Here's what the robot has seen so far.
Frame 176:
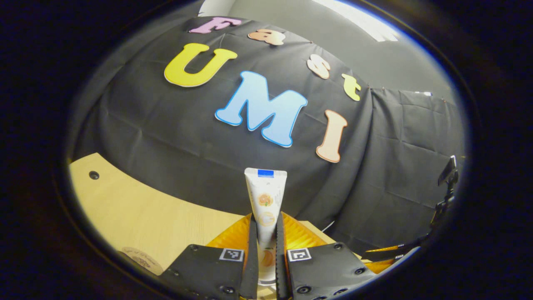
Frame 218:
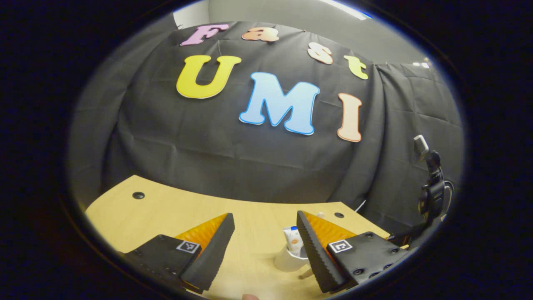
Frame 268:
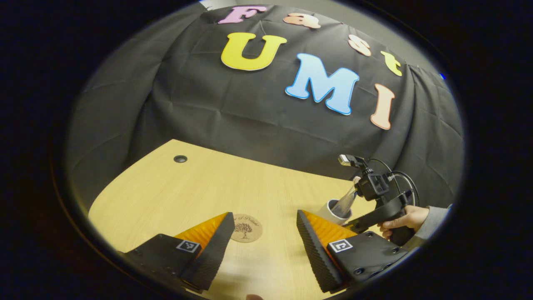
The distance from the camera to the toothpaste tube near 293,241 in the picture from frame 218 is 20.1 centimetres.
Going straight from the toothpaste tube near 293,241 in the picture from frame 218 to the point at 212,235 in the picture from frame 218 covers 18.8 centimetres.
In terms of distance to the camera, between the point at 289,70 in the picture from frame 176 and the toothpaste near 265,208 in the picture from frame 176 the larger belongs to the point at 289,70 in the picture from frame 176.
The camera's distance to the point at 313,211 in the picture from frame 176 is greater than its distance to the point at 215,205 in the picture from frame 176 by 20.6 centimetres.
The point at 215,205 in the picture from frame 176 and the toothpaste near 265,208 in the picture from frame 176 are 62.5 centimetres apart.
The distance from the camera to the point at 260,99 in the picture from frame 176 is 60.1 centimetres.
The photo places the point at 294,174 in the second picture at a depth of 73.0 centimetres.
